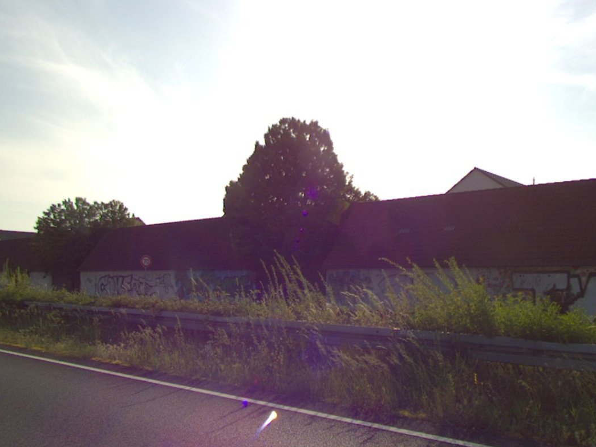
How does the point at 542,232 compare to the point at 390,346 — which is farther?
the point at 542,232

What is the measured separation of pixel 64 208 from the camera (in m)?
56.5

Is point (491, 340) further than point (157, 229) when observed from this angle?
No

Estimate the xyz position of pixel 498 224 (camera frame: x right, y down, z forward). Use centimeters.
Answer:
(991, 5, 2851)

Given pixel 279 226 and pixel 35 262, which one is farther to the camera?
pixel 35 262

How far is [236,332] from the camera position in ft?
31.3

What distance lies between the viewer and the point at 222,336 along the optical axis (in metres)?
9.98

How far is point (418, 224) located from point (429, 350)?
25.2 metres

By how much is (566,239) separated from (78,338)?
853 inches

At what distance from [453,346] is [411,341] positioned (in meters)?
0.54

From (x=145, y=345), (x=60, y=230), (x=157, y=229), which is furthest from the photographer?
(x=60, y=230)

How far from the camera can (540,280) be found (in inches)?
1007

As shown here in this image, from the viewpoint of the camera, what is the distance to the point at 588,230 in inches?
999

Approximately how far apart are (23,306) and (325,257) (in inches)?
934

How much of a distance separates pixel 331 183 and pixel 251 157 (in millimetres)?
5251

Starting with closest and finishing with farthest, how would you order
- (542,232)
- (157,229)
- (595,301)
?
(595,301) < (542,232) < (157,229)

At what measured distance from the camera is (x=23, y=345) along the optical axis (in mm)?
11558

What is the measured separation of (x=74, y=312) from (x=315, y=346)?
7.55m

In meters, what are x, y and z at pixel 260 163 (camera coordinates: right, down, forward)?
(-2.22, -3.38, 33.76)

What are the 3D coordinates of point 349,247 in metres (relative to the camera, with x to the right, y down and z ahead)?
(3.00, 1.36, 33.60)

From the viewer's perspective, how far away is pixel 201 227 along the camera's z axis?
1804 inches

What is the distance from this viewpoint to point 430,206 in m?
32.3

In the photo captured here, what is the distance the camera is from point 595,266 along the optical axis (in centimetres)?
2420
